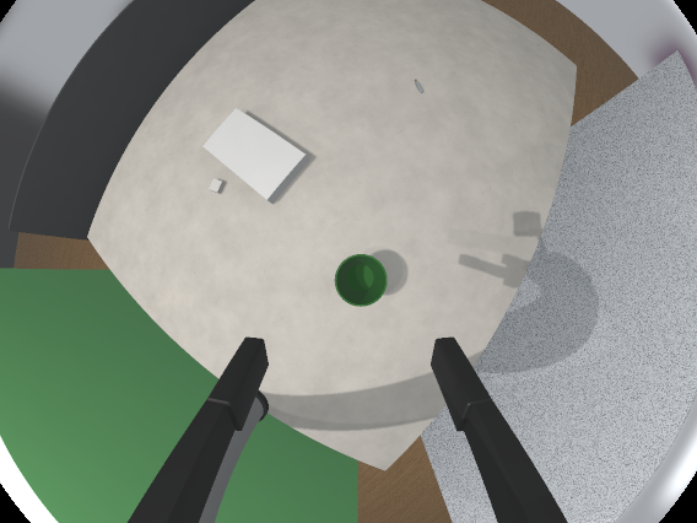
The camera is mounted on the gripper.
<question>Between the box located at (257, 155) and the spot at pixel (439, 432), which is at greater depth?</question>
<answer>The spot at pixel (439, 432), by depth.</answer>
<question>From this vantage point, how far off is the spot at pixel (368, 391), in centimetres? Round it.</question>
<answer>49 cm, roughly.</answer>
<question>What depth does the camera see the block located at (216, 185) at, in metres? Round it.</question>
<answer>It's about 0.49 m away.</answer>
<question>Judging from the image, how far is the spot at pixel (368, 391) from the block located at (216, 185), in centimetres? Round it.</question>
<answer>It's about 54 cm.</answer>
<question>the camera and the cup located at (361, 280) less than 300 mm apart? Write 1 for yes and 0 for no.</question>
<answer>0</answer>
